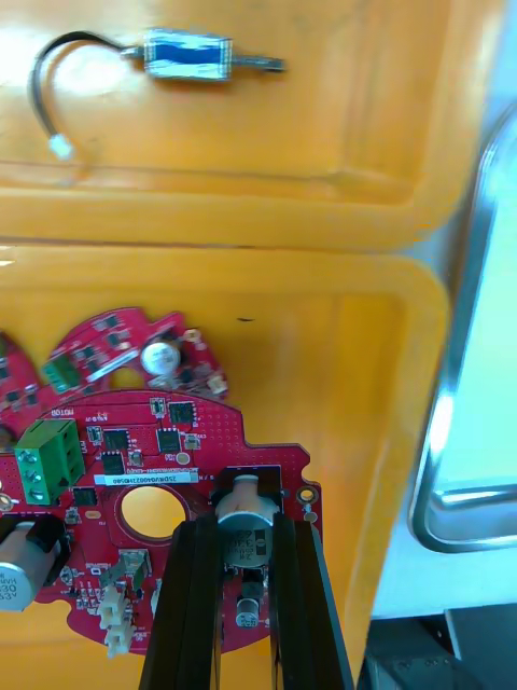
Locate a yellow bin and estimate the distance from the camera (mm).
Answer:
[354,355], 205 mm

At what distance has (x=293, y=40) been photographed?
170 mm

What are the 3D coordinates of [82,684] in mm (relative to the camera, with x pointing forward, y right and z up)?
(277, -110, -231)

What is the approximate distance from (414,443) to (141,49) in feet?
0.615

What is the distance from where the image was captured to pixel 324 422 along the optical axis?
0.808 feet

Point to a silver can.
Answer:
(245, 507)

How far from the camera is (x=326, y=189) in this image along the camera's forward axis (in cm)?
19.1

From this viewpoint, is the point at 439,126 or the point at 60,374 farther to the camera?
the point at 60,374

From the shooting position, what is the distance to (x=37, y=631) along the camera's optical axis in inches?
11.17

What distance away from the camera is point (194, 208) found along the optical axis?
129 millimetres

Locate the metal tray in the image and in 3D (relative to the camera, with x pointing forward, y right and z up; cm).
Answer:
[446, 432], at (24.7, 11.6, -5.8)

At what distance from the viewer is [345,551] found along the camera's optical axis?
21.4 cm

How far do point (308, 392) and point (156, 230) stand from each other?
14.0cm

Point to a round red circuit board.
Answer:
[162, 453]

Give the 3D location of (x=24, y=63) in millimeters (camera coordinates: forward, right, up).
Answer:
(162, -87, 105)

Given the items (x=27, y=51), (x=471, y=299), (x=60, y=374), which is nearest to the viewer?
(x=27, y=51)

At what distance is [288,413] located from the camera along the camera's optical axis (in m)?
0.242

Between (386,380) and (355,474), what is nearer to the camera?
(386,380)

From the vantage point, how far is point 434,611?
33.0 centimetres

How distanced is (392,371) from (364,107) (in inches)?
4.51

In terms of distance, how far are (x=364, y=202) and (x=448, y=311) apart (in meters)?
0.051
